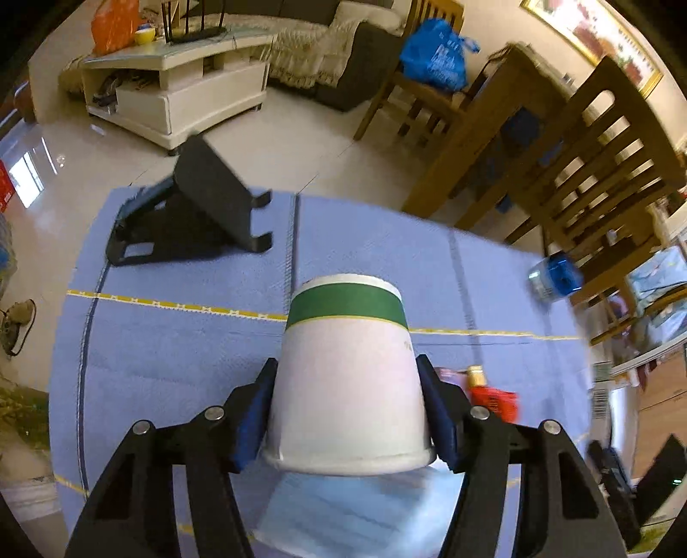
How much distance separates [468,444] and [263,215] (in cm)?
21.9

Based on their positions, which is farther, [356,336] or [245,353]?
[245,353]

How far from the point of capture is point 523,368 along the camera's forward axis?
23.3 cm

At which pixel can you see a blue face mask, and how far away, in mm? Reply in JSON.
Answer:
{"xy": [343, 515], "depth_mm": 132}

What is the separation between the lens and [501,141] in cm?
61.8

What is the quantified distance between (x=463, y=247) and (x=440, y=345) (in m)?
0.13

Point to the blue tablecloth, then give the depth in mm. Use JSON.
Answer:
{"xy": [171, 343], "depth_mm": 149}

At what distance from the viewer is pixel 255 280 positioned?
7.40 inches

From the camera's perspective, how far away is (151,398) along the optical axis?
12.9cm

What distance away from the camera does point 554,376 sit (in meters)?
0.25

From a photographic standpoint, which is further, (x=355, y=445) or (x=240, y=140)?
(x=240, y=140)

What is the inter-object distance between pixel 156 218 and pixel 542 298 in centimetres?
45.7

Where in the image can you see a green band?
(347, 301)

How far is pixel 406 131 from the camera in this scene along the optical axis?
4.141 feet

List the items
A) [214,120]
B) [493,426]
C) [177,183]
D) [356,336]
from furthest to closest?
[214,120]
[177,183]
[356,336]
[493,426]

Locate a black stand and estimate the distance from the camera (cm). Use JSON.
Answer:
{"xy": [201, 206], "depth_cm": 14.0}

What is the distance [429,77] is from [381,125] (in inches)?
22.08

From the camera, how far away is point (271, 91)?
1139mm

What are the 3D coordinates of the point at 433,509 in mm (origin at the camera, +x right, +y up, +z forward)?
(69, -166, 147)

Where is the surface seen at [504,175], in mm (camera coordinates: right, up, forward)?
(443, 337, 578)

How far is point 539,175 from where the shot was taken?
516 millimetres
